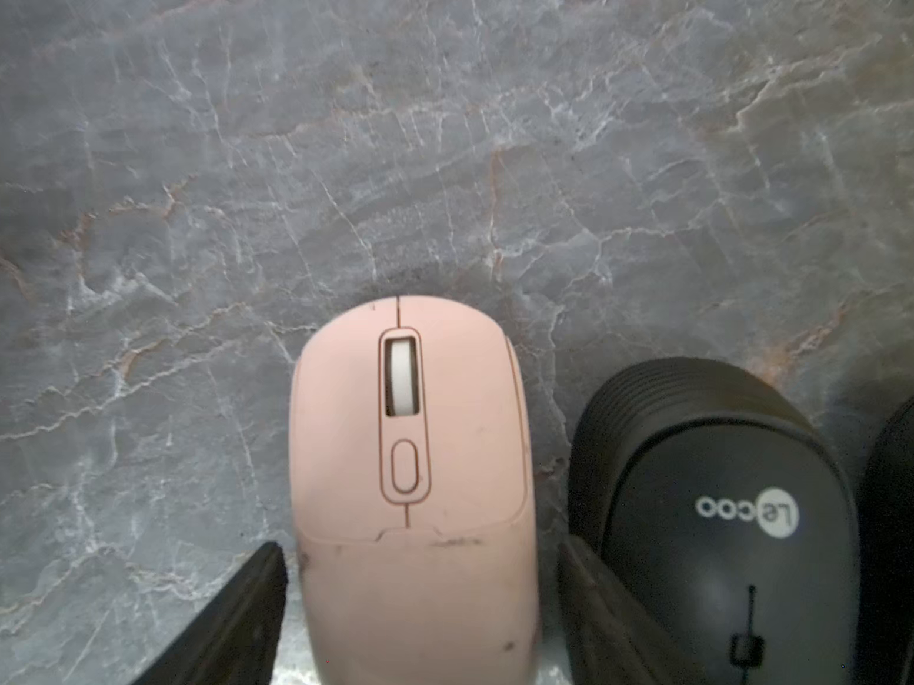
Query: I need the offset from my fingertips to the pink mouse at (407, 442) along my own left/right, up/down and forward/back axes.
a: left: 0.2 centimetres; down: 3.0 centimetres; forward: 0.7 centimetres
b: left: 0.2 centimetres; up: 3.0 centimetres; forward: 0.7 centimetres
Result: b: left: 0.2 centimetres; up: 3.0 centimetres; forward: 0.7 centimetres
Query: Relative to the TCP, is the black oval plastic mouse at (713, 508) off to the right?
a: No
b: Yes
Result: b: Yes
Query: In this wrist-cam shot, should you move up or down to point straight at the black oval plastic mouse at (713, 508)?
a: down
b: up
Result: b: up
